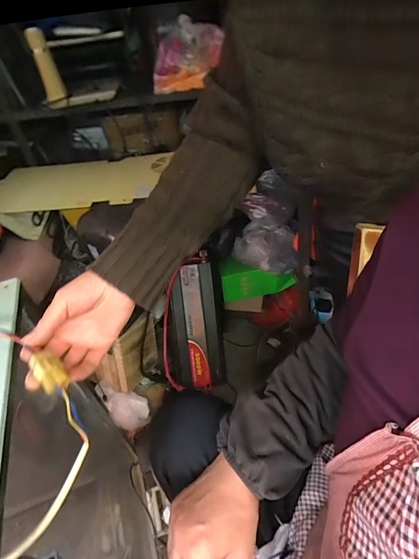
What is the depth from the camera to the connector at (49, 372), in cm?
31.4
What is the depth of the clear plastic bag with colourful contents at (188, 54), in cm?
116.4
